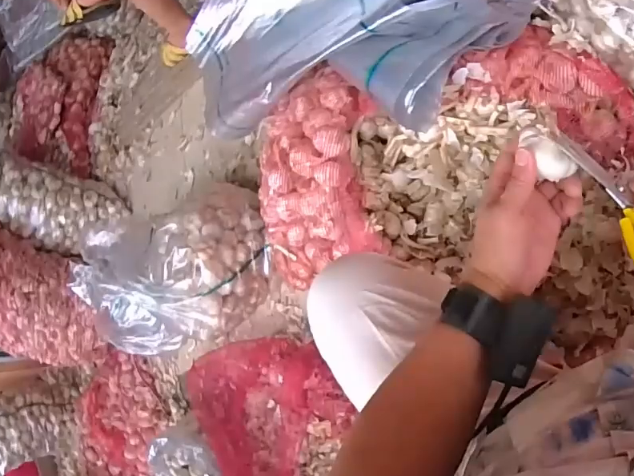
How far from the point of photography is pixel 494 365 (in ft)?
1.17

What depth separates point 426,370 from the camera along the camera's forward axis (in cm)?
36.6

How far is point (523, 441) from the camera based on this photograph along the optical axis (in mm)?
282

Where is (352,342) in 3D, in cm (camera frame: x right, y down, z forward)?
(3.5, 10.4, 49.3)

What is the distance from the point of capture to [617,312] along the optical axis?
632 millimetres

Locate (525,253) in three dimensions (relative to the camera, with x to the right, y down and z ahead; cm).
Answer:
(17.3, 1.2, 38.5)

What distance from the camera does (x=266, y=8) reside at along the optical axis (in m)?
0.99

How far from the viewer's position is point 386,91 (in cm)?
64.0

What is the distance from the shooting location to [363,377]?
0.48m

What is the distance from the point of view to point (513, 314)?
1.127 feet

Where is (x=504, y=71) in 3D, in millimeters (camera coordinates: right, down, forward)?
(267, -263, 692)

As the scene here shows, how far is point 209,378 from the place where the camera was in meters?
1.30
